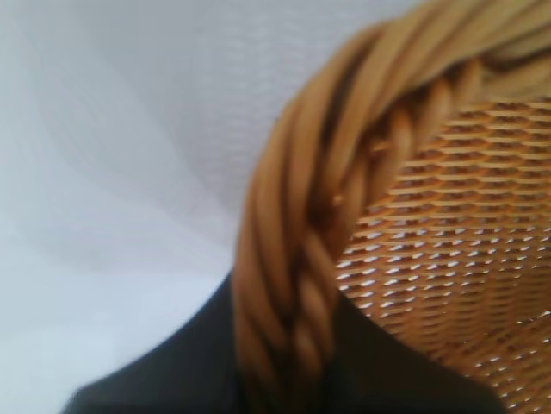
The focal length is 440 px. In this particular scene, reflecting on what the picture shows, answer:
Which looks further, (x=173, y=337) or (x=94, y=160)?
(x=94, y=160)

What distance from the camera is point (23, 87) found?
0.18m

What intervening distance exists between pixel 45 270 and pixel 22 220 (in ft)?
0.09

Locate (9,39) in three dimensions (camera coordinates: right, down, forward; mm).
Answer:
(-103, -60, 171)

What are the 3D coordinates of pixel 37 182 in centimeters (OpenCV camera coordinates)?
(-10.5, -0.6, 19.3)

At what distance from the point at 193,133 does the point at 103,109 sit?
0.04 meters

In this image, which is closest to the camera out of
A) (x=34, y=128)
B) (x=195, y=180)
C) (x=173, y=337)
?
(x=173, y=337)

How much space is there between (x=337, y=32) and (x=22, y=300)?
193 mm

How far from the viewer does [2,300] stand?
0.21m

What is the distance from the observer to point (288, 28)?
200 mm

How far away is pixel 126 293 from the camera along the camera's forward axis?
224 millimetres

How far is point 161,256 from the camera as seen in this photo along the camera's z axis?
0.729 feet

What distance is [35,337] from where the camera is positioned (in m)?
0.22

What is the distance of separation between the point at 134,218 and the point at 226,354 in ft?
0.50

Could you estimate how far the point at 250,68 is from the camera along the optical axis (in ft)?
0.66

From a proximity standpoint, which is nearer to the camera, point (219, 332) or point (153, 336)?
point (219, 332)

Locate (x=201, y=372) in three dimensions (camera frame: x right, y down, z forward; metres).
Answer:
(-0.011, 0.025, 0.064)

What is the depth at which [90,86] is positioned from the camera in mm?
185

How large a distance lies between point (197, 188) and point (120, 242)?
45mm

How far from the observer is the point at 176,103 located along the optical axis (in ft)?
0.65

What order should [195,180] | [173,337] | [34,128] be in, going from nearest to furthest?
[173,337] < [34,128] < [195,180]

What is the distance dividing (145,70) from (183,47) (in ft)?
0.06
